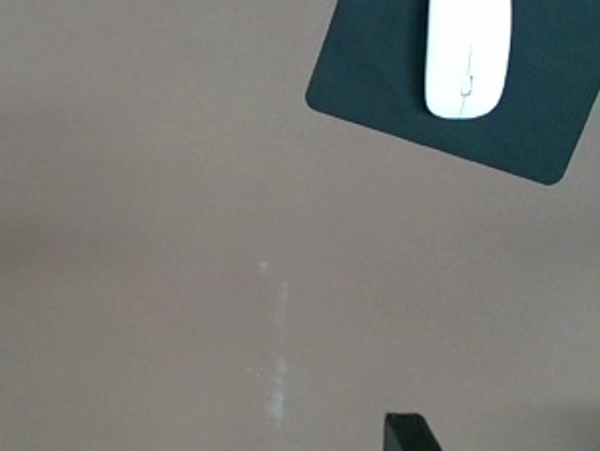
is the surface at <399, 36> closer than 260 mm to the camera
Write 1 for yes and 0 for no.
0
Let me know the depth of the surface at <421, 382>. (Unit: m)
approx. 0.656 m
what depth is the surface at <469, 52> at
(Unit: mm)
approx. 554 mm
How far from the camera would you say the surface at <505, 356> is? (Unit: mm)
approx. 657 mm
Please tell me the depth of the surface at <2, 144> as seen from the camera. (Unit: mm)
approx. 556 mm
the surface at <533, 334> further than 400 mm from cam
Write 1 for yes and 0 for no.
1
